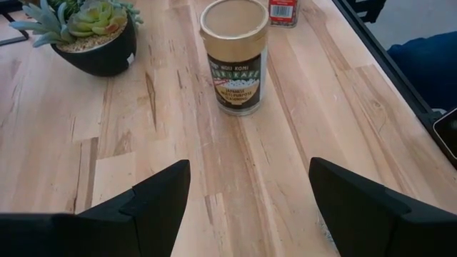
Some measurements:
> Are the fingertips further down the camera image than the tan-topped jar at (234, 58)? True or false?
true
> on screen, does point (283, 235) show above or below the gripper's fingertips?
below
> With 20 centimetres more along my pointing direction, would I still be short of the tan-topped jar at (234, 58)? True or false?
false
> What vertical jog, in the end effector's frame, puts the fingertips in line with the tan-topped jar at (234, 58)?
up: 4.6 centimetres
